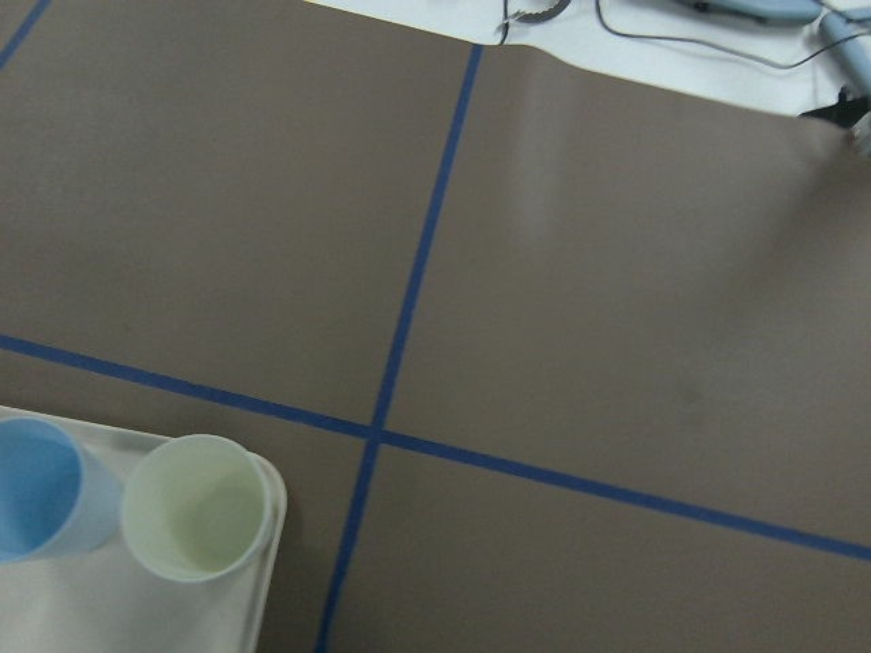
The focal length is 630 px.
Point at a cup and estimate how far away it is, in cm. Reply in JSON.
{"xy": [59, 493], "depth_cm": 40.7}
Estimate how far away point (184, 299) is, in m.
0.474
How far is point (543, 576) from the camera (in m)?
0.415
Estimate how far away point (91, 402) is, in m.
0.438
